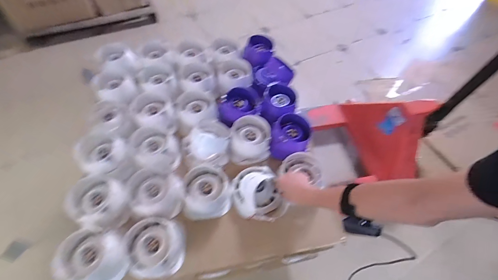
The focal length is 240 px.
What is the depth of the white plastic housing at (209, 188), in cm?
71.1
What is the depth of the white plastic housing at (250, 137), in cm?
79.2
